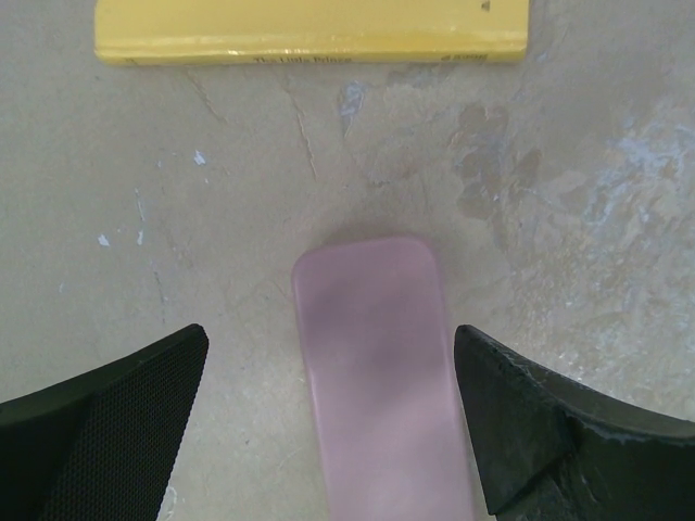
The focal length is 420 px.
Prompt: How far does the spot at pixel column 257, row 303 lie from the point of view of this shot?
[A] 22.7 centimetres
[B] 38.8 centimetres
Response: [A]

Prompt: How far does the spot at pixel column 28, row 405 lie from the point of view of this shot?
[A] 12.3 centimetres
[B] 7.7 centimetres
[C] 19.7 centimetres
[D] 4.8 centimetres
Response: [B]

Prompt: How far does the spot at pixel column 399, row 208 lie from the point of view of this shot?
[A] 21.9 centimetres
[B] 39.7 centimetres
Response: [A]

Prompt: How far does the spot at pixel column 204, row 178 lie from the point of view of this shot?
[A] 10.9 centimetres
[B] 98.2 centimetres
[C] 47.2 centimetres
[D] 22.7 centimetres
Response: [D]

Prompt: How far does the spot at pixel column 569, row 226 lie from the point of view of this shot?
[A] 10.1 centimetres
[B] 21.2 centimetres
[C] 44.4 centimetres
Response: [B]

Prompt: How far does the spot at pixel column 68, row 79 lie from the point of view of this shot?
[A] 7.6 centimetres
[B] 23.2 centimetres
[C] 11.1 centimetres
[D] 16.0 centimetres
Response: [B]

